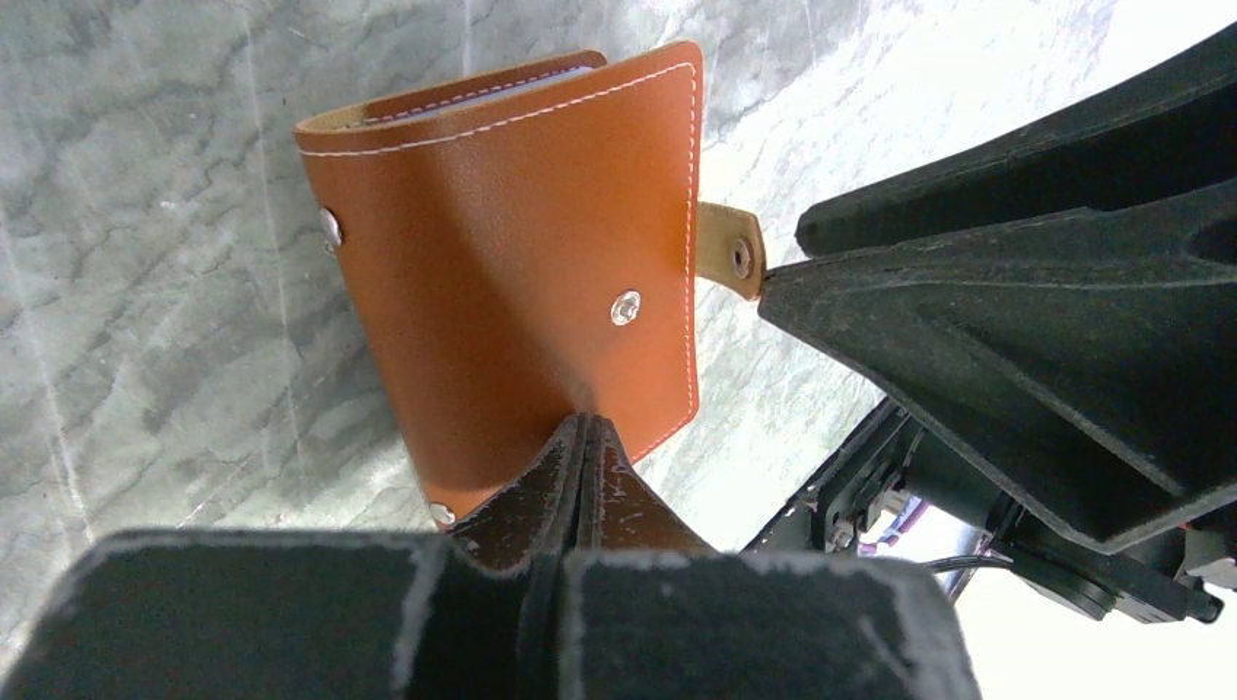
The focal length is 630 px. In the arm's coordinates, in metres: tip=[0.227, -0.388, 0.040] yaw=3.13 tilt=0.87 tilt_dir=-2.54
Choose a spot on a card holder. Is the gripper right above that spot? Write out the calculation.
Card holder: at (512, 263)
Spot straight below the gripper: (522, 388)
Gap right in the picture ≈ -0.020 m
Gap up in the picture ≈ 0.044 m
Picture right, in the arm's axes = (cos(yaw), sin(yaw)) = (cos(3.13), sin(3.13)) = (-1.000, 0.012)
Picture up, in the arm's axes = (-sin(yaw), cos(yaw)) = (-0.012, -1.000)
Move = gap right × picture right + gap up × picture up = -0.020 × (-1.000, 0.012) + 0.044 × (-0.012, -1.000) = (0.019, -0.044) m
Target = tip + move = (0.227, -0.388) + (0.019, -0.044) = (0.246, -0.432) m
Length of the move = √(0.019² + (-0.044)²) = 0.048 m
Lined up (within 0.02 m)? 0.048 ≥ 0.02, so no
